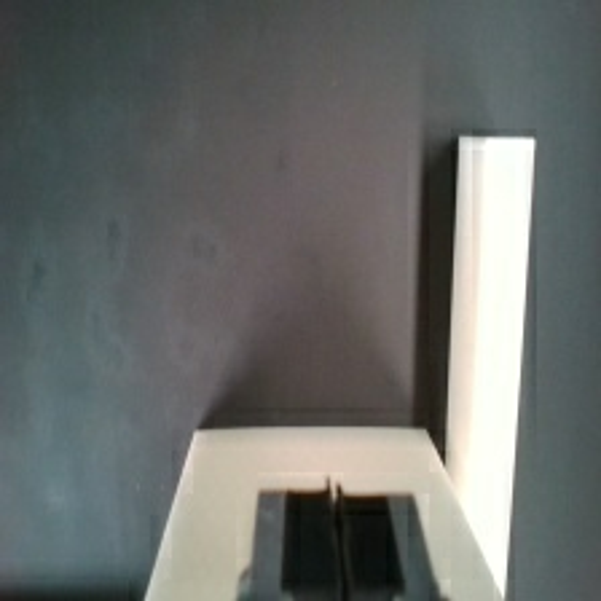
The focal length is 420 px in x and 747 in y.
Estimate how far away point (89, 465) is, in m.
0.219
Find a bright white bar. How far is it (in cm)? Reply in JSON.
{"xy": [495, 173], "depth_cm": 18.0}
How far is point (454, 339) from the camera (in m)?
0.212
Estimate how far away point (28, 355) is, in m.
0.211
